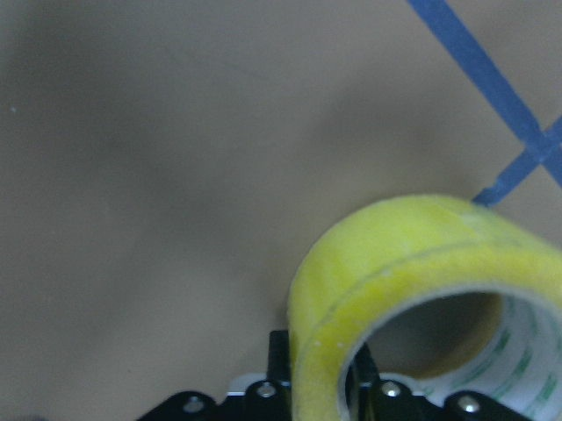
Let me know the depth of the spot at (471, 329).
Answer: I'd estimate 17.7 cm.
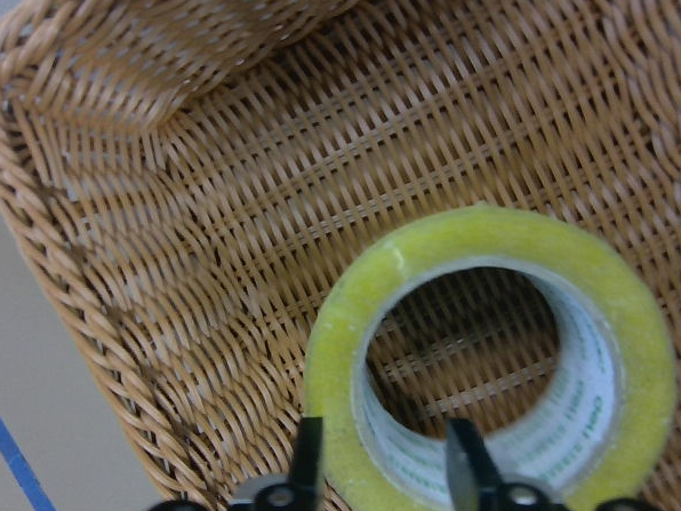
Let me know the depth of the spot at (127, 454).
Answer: I'd estimate 26.6 cm.
